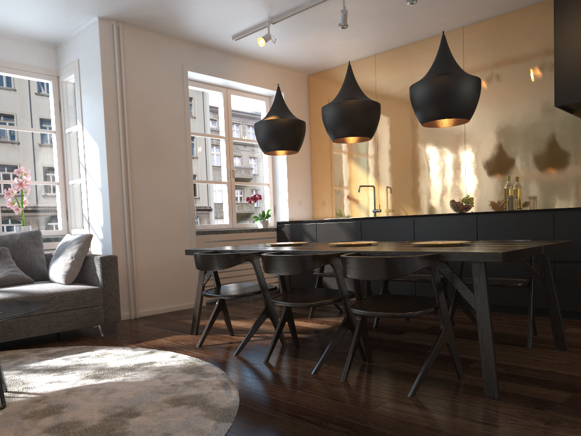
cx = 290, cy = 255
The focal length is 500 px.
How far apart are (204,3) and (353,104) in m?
1.99

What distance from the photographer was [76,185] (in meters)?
28.0

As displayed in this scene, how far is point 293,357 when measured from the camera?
3.17 metres

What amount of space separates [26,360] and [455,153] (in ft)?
14.3

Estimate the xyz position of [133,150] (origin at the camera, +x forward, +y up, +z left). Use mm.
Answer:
(4823, 1015, 1514)

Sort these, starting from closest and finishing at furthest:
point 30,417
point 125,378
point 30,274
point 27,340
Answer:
point 30,417, point 125,378, point 27,340, point 30,274

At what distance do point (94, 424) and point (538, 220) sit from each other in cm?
360

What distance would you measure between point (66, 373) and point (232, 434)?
1.44 meters

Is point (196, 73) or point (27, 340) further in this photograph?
point (196, 73)

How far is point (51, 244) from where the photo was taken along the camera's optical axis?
16.1 feet

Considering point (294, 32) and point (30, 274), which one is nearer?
point (30, 274)

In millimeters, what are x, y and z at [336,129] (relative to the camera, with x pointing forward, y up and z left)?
(3371, 850, -311)

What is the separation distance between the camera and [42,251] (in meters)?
4.54

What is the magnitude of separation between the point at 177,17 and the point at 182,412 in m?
3.79

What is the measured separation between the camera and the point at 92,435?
207cm

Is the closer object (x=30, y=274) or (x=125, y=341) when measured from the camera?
(x=125, y=341)

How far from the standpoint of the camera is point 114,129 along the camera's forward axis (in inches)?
185

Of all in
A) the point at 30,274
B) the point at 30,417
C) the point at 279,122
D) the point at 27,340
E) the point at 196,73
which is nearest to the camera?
the point at 30,417

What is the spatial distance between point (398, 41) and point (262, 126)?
2.55 m

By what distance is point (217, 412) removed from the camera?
2.26 metres

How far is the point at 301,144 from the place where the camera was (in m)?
3.94

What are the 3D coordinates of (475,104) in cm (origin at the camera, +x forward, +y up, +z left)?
(290, 87, -107)

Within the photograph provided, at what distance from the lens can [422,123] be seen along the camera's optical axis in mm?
3009
